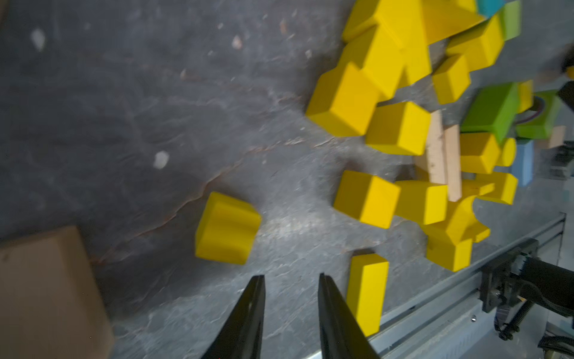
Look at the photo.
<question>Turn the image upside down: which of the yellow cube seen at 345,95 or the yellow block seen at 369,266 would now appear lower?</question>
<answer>The yellow cube.</answer>
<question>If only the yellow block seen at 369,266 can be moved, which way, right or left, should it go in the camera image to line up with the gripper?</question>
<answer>Left.</answer>
